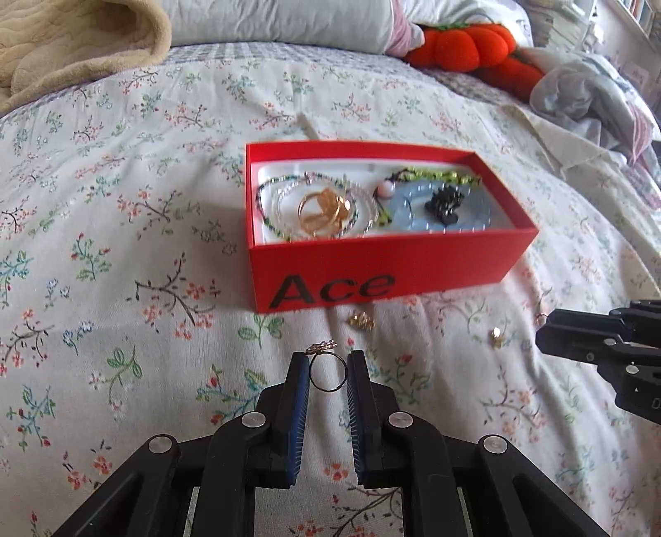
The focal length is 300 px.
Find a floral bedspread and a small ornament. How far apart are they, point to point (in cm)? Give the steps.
Floral bedspread: pixel (131, 332), depth ≈ 14.1 cm
Small ornament: pixel (359, 319), depth ≈ 17.8 cm
Gap in the image plane ≈ 12.8 cm
Depth gap = 17.8 - 14.1 = 3.7 cm
Straight-line distance = sqrt(gap in the image plane^2 + depth gap^2) = sqrt(12.8^2 + 3.7^2) = 13.3 cm
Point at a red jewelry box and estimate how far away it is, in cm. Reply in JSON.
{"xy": [326, 273], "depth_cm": 15.3}
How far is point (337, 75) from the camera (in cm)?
38.4
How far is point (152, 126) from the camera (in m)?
0.31
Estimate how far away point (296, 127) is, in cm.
33.7
